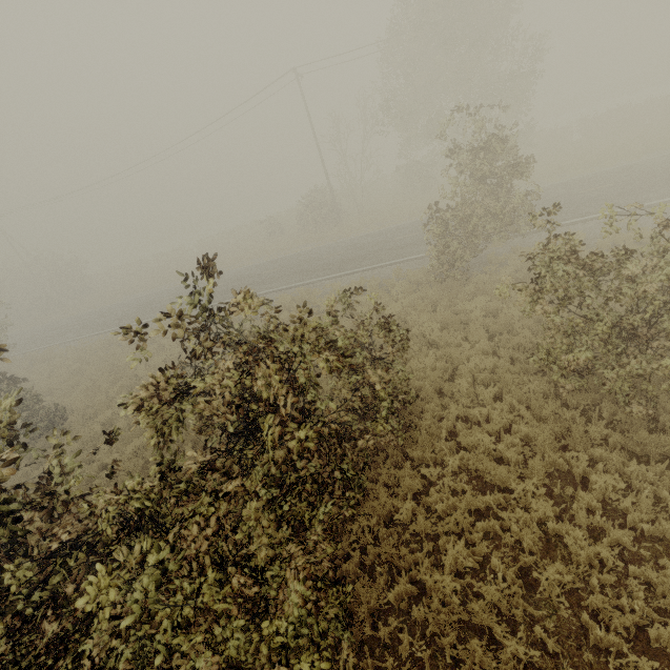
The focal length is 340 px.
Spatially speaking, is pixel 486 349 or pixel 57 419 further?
pixel 57 419

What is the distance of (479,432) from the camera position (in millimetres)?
7347

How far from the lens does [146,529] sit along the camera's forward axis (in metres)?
4.46

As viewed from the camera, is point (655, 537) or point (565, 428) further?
point (565, 428)

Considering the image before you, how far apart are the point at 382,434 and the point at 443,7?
25.9m

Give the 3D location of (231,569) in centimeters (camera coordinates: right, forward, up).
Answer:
(-102, 334, -233)

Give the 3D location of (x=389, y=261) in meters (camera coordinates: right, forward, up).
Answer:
(3.06, 18.76, 4.11)

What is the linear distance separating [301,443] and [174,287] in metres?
30.9

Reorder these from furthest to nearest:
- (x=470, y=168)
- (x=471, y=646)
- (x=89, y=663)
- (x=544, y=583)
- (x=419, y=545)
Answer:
(x=470, y=168), (x=419, y=545), (x=544, y=583), (x=471, y=646), (x=89, y=663)

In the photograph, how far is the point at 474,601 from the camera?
194 inches

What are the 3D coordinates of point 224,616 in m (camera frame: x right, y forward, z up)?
(-1.28, 3.91, -3.27)

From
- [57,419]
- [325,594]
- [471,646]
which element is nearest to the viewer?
[325,594]

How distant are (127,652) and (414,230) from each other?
71.9 ft

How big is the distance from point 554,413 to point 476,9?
968 inches

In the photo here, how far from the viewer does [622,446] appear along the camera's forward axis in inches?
266

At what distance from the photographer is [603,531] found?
571cm

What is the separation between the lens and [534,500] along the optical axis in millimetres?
5982

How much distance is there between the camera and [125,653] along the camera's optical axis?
3.42 meters

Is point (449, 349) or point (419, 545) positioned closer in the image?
point (419, 545)

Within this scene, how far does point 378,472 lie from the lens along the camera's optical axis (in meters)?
7.98
